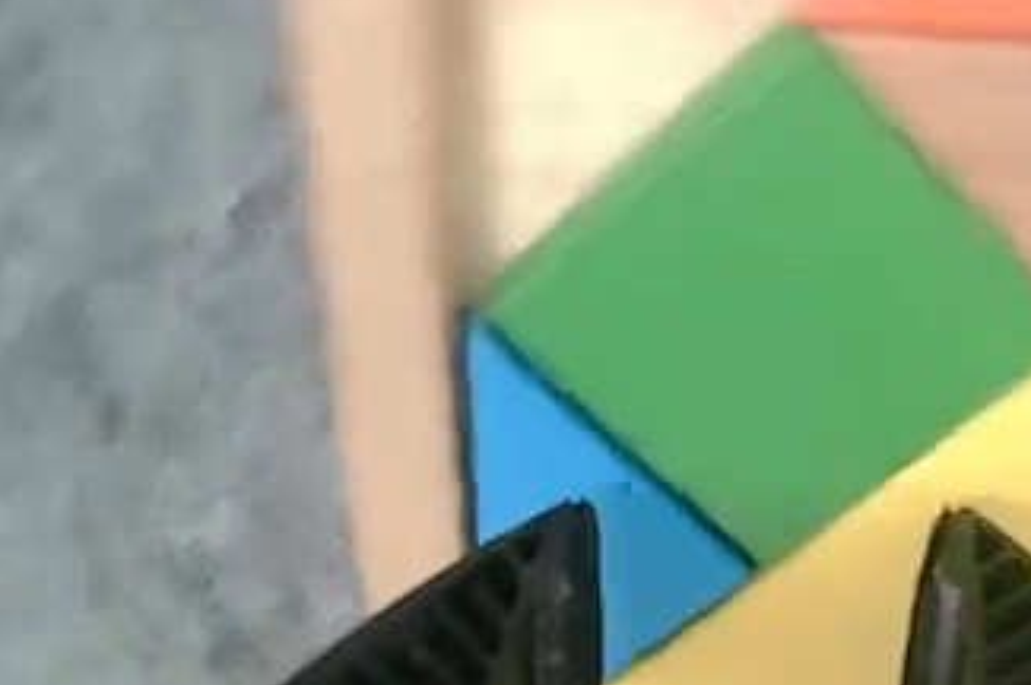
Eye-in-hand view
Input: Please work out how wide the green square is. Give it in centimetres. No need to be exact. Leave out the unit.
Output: 4
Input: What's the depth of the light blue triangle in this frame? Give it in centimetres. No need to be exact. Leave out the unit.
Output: 13
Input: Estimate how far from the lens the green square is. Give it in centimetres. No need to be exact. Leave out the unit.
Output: 12
